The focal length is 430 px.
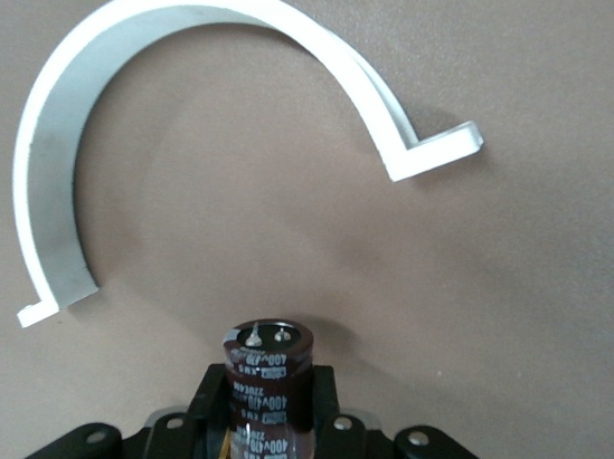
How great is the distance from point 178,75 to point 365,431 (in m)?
0.142

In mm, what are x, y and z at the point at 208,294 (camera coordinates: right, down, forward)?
(-42, 28, 185)

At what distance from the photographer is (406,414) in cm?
17.1

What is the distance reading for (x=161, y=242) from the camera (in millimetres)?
187

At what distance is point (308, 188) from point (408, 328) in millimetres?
65

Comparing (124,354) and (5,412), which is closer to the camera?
(124,354)

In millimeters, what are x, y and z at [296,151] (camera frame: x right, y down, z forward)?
(-4, -29, 161)

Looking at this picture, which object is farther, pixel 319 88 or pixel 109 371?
pixel 109 371

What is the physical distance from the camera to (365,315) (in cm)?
16.7

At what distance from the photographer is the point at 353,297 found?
167mm

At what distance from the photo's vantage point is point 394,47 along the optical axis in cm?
14.4

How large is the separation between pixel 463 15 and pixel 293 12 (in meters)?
0.053

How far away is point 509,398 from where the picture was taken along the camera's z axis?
15.9 cm

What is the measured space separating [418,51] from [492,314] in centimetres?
9.3

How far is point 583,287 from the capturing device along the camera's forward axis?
0.144 meters

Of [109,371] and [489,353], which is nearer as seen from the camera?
[489,353]

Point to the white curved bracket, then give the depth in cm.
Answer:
(52, 191), 18.2 cm

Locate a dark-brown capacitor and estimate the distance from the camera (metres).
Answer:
(267, 393), 0.137 metres

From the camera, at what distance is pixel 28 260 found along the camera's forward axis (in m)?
0.177
